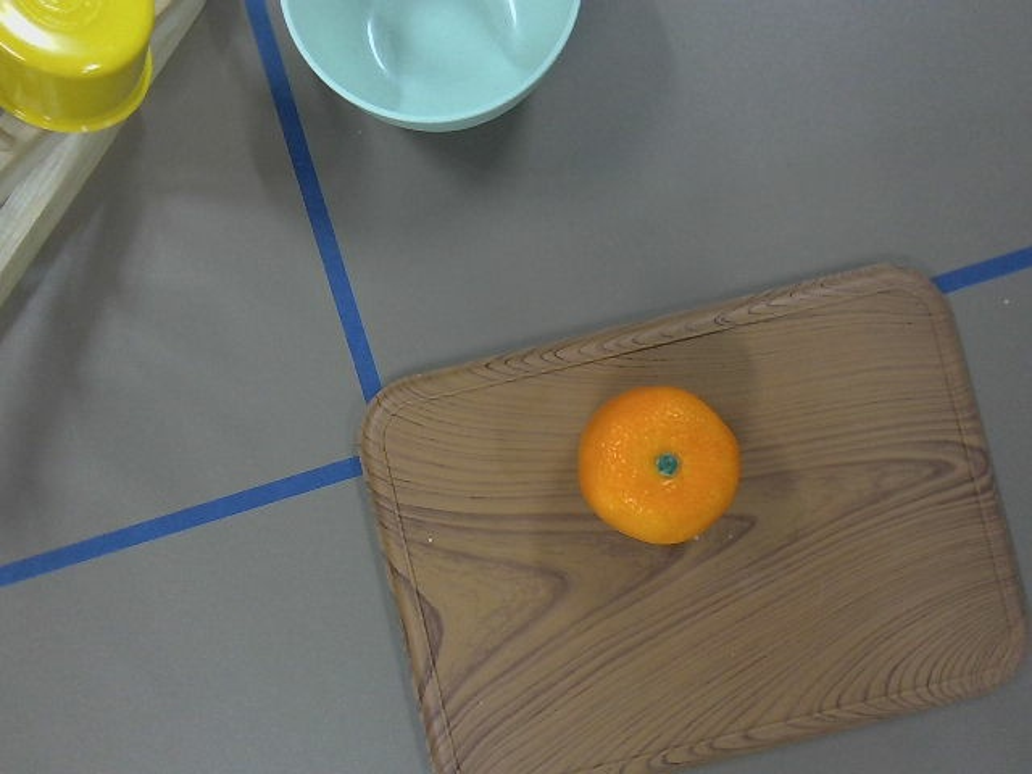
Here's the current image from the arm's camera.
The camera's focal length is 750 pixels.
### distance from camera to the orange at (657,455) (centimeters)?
~31.8 cm

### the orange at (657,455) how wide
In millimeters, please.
~69 mm

